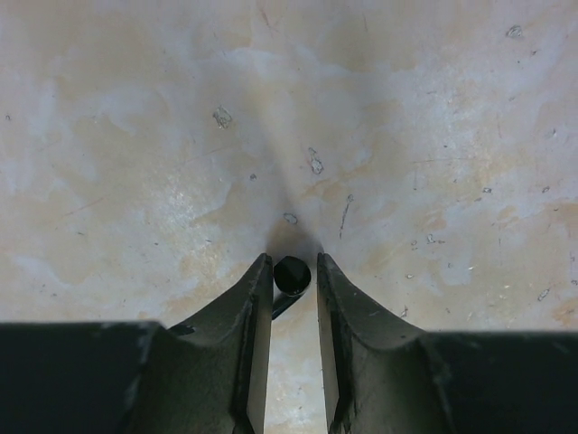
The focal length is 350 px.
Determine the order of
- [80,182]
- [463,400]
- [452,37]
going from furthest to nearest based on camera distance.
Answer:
[80,182]
[452,37]
[463,400]

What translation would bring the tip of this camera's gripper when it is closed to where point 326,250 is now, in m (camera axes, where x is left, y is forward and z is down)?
(-0.013, 0.000, -0.005)

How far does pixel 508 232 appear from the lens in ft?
0.465

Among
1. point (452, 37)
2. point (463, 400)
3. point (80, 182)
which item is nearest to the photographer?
point (463, 400)

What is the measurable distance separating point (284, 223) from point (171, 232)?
48mm

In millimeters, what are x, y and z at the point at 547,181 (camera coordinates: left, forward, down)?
(-97, 133, -14)

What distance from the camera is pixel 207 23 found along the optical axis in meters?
0.119

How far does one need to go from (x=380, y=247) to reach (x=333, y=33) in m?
0.083

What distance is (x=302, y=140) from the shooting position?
0.132 meters

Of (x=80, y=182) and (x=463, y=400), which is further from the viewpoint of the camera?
(x=80, y=182)

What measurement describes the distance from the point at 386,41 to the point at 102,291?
0.519 ft

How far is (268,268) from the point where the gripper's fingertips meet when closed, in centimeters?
2.2

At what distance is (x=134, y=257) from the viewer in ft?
0.507

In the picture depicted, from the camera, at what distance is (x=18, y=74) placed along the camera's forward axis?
128mm

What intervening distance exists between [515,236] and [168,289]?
150mm

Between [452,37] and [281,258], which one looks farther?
[281,258]

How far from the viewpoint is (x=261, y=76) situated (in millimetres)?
124

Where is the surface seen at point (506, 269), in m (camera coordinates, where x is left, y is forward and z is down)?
(-0.090, 0.148, 0.022)

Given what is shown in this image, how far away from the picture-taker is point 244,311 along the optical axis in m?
0.087

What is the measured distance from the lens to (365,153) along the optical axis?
13.3 centimetres

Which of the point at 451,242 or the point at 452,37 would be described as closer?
the point at 452,37

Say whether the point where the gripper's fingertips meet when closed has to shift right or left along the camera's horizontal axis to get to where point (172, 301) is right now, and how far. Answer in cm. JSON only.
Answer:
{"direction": "left", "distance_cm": 5.7}

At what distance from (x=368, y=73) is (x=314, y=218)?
5.7 cm

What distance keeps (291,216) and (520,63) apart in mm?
97

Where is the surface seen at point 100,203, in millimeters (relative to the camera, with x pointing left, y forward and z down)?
(80, 146, -6)

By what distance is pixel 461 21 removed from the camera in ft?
0.376

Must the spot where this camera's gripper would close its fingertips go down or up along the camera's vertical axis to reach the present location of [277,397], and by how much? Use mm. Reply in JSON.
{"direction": "down", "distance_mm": 74}
